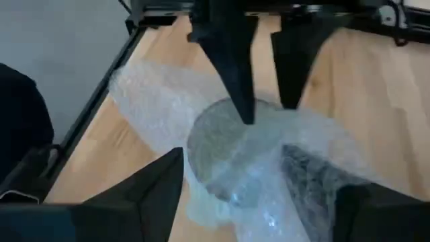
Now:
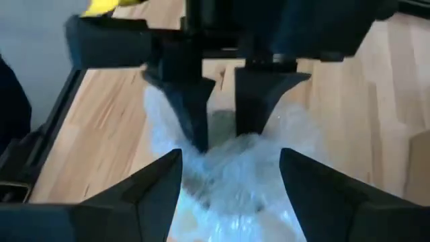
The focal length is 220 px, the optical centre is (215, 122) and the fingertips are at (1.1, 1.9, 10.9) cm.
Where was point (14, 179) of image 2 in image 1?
[26, 190]
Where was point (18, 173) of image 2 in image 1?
[30, 184]
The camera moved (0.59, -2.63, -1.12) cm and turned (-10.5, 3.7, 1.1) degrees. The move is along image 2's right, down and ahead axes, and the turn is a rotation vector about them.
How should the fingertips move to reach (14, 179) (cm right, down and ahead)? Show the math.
Match in image 1: (26, 190)
Lens distortion: small
Corrected for the turn = (26, 190) rotated by (10.5, -3.7, -1.1) degrees = (10, 154)
Disparity in y = 154 − 179 = -25 px
Pixels from centre = 154 − 122 = 32 px
Depth = (focal length × move down − pixels from centre × move ahead) / disparity = (220 × (-2.63) − 32 × (-1.12)) / (-25) = (-578.6 − (-35.84)) / (-25) = -542.76 / (-25) = 21.7 cm
Right of the camera ≈ -20.1 cm
Down from the camera ≈ 5.7 cm
From the fingertips = (right, down, depth) − fingertips = (-20.1, 5.7, 21.7) − (1.1, 1.9, 10.9) = (-21.2, 3.8, 10.8) cm
Is that point where the fingertips would close? no
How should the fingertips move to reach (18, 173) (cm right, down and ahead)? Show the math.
Match in image 1: (30, 184)
Lens distortion: small
Corrected for the turn = (30, 184) rotated by (10.5, -3.7, -1.1) degrees = (13, 148)
Disparity in y = 148 − 173 = -25 px
Pixels from centre = 148 − 122 = 26 px
Depth = (focal length × move down − pixels from centre × move ahead) / disparity = (220 × (-2.63) − 26 × (-1.12)) / (-25) = (-578.6 − (-29.12)) / (-25) = -549.48 / (-25) = 22.0 cm
Right of the camera ≈ -20.0 cm
Down from the camera ≈ 5.1 cm
From the fingertips = (right, down, depth) − fingertips = (-20.0, 5.1, 22.0) − (1.1, 1.9, 10.9) = (-21.1, 3.2, 11.1) cm
Is that point where the fingertips would close? no
